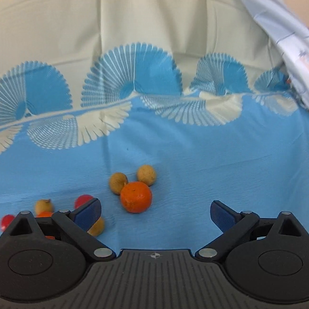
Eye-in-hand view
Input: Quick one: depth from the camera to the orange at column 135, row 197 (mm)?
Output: Somewhere near 193 millimetres.
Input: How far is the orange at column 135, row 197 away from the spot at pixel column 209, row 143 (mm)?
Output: About 174 millimetres, straight-line.
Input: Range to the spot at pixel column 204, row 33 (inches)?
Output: I'd say 16.4 inches.
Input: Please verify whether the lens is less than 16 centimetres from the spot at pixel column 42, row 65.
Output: no
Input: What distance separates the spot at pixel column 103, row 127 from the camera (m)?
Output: 0.343 metres.
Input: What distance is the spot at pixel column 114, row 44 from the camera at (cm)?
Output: The camera is 37.3 centimetres from the spot at pixel column 114, row 44.
